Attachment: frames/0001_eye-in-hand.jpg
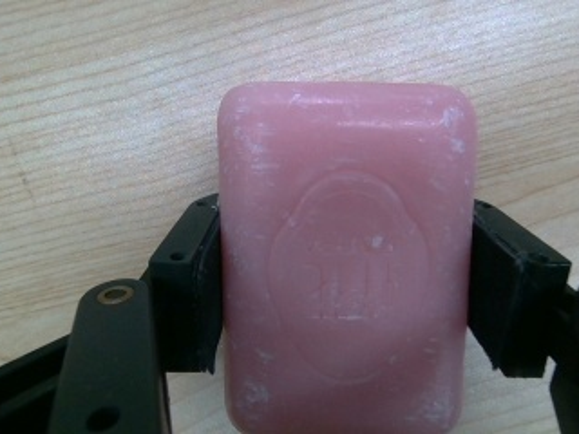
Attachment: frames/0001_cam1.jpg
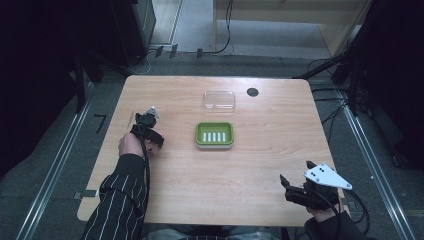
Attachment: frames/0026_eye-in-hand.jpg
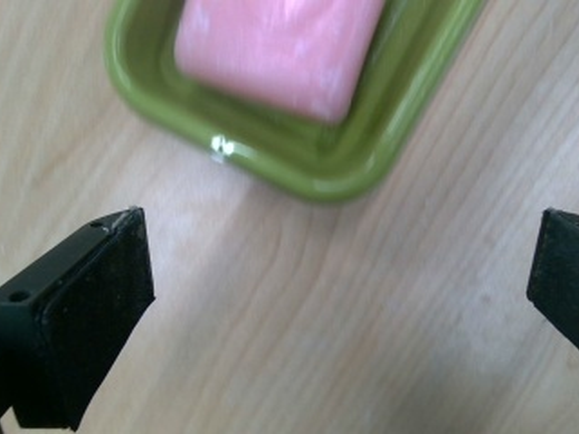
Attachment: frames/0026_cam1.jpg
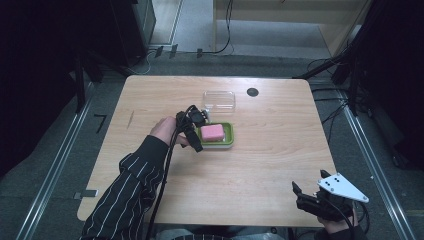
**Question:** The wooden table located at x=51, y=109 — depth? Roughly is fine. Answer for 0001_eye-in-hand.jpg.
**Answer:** Approximately 0.10 meters.

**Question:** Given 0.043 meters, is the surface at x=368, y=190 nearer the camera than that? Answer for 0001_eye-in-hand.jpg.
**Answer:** No

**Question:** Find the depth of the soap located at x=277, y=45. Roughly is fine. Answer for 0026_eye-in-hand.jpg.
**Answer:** Depth: 0.11 meters.

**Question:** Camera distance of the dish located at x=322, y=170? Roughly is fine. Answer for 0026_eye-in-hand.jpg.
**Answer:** The dish located at x=322, y=170 sits about 0.12 meters away.

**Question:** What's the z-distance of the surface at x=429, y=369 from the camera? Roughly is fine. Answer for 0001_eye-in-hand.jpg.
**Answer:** It's about 0.07 meters away.

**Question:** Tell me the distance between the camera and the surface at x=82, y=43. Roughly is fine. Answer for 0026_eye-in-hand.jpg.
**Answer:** Maybe 0.15 meters.

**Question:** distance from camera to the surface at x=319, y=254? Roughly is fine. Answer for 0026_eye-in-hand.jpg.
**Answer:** 0.16 meters from the camera.

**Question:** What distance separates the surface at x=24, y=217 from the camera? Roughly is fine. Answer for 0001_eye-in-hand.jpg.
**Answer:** I'd say 0.11 meters.

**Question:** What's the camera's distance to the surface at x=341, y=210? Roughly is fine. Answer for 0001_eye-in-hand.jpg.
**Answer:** 0.07 meters or so.

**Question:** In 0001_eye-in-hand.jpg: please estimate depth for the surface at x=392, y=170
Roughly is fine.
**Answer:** Maybe 0.07 meters.

